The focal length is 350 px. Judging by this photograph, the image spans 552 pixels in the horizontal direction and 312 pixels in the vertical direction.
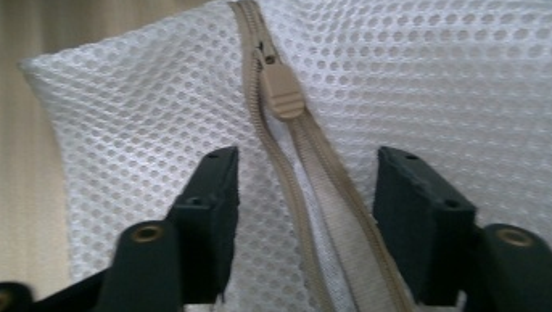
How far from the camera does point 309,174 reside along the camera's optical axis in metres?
0.104

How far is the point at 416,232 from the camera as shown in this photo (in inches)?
2.83

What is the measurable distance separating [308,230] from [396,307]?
3.2cm

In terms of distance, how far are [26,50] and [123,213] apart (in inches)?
3.66

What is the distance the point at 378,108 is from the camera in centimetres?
10.4

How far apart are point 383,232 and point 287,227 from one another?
0.033 meters

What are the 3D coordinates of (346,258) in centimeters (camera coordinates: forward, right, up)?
(10.3, 2.1, -3.0)

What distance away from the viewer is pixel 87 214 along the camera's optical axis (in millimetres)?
105

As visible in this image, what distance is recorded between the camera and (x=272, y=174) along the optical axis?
99 mm

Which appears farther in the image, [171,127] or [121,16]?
[121,16]

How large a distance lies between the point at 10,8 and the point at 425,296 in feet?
0.615

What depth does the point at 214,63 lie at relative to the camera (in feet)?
0.330

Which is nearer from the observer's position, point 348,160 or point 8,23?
point 348,160

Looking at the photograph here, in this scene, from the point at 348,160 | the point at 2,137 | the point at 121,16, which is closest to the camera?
the point at 348,160

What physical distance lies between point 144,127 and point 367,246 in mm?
71

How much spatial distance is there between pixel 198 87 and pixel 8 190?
0.252ft

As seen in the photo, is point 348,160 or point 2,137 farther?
point 2,137

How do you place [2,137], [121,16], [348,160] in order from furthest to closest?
[121,16] → [2,137] → [348,160]

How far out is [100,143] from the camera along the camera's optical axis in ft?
0.334

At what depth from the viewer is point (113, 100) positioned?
0.099 m

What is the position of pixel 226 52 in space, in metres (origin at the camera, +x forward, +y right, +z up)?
(0.106, -0.015, 0.032)

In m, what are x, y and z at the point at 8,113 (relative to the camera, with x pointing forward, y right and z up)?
(0.128, -0.099, 0.016)

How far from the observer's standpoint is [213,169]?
0.082m
